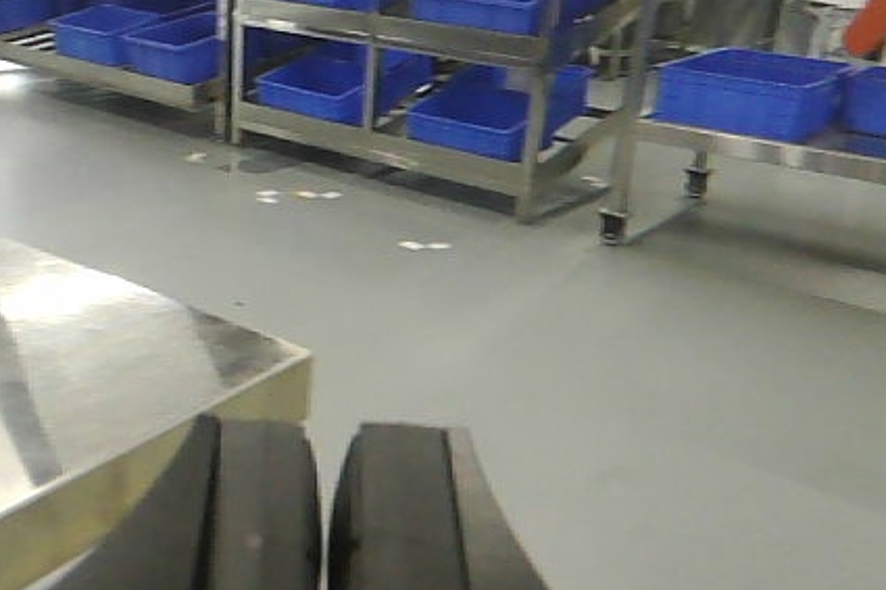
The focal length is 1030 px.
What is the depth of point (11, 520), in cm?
35.6
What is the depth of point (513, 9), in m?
3.08
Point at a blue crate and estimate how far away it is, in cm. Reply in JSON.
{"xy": [747, 92], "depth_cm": 279.0}
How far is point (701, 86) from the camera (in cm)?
286.8
